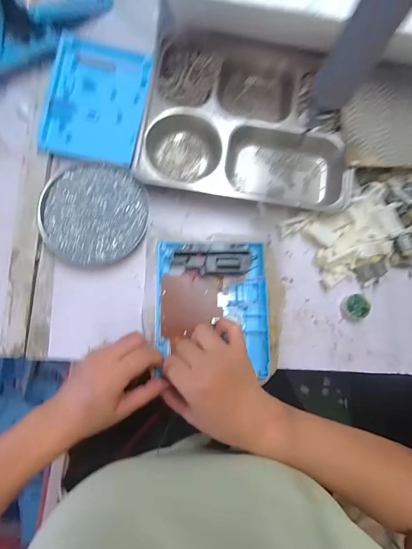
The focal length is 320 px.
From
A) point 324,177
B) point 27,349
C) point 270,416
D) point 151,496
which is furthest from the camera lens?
point 324,177

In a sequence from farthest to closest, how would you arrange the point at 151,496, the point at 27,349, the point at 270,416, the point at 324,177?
the point at 324,177
the point at 27,349
the point at 270,416
the point at 151,496

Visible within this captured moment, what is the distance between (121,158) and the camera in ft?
1.397

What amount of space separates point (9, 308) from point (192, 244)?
9.69 inches

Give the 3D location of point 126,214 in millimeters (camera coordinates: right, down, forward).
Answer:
(-105, -79, 418)

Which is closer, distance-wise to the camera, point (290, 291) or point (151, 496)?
point (151, 496)

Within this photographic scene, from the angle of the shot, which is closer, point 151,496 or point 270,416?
point 151,496

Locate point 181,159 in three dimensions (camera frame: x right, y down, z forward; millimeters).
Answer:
(-34, -160, 441)

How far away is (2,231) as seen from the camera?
0.411m

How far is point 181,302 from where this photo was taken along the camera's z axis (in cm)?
38.2

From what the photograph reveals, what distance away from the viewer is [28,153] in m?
0.425

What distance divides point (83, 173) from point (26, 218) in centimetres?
9.5

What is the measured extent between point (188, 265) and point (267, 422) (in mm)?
190

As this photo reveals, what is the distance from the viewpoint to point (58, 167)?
0.431m

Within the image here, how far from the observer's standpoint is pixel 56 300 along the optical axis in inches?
16.17

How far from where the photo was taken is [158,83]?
0.419 metres

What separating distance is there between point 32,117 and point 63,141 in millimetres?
56

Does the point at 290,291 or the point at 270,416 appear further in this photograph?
the point at 290,291

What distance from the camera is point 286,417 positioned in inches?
11.98

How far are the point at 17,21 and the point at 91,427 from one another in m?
0.520

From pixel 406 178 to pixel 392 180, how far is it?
1.7cm

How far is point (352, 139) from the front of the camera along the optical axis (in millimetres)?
420

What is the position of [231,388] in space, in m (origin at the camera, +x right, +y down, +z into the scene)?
(0.025, 0.112, 0.313)
